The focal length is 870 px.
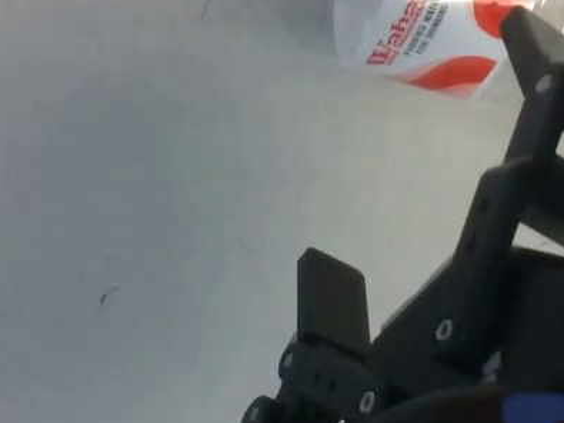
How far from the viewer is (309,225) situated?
0.42 m

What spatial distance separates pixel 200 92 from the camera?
37.3 centimetres

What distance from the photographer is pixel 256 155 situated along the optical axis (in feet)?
1.30

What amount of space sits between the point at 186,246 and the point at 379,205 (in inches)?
3.82

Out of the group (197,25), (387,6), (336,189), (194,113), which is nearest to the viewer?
(387,6)

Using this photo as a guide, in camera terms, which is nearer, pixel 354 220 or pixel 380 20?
pixel 380 20

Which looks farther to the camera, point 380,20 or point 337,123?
point 337,123

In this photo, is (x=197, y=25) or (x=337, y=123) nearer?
(x=197, y=25)

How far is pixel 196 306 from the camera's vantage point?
1.501ft

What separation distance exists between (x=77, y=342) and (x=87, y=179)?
0.373ft

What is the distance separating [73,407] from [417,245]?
0.745 feet

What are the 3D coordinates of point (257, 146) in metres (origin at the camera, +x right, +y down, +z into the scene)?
(-0.011, -0.029, 0.392)

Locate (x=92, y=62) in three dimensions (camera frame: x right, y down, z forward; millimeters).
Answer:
(-77, -60, 362)

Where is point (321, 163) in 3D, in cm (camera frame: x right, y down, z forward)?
(1.8, -2.2, 39.9)

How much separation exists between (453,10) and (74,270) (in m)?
0.24

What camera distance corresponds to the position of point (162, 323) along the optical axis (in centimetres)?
46.6

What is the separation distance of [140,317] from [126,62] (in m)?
0.15

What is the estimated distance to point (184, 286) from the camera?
0.45 metres

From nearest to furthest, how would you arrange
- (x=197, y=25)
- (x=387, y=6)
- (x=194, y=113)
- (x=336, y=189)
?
(x=387, y=6) → (x=197, y=25) → (x=194, y=113) → (x=336, y=189)

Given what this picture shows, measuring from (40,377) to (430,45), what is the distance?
1.025 feet

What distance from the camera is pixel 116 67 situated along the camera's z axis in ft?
1.20

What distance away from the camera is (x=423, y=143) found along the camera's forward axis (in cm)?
39.4

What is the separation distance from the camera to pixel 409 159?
39.9 centimetres
